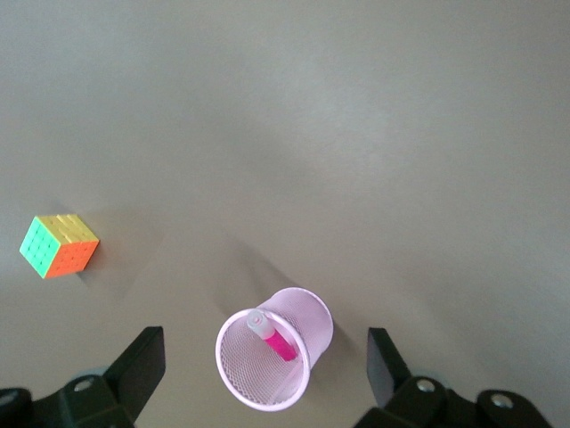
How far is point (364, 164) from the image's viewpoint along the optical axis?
350 mm

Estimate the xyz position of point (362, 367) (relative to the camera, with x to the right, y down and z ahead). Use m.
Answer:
(0.079, 0.158, 0.362)

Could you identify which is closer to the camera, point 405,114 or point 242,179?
point 405,114

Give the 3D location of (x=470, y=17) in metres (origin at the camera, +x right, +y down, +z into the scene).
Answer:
(0.165, -0.180, 0.308)

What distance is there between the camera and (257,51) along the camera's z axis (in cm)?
38.5

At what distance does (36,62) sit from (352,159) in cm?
50.0

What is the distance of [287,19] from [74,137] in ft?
1.134

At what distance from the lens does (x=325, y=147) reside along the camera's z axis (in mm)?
363

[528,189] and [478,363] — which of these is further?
[478,363]

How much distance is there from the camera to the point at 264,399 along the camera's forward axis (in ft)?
1.018

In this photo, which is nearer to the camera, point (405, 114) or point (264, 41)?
point (405, 114)

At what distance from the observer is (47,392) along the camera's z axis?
0.546 m

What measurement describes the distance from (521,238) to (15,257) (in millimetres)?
698

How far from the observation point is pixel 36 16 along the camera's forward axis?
20.01 inches

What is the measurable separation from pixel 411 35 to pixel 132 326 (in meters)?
0.487

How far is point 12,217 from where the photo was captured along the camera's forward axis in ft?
1.812

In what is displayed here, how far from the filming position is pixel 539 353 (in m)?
0.303

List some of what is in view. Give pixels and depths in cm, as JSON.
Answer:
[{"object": "pink marker", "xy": [273, 335], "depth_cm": 31.2}, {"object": "colour cube", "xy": [59, 245], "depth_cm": 43.6}]
